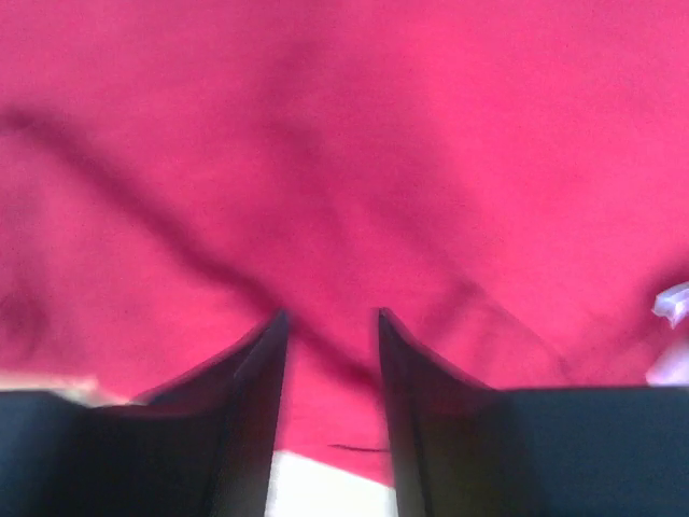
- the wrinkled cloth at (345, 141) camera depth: 0.16 m
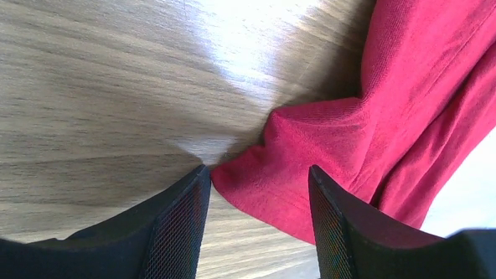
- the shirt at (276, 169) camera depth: 0.16 m
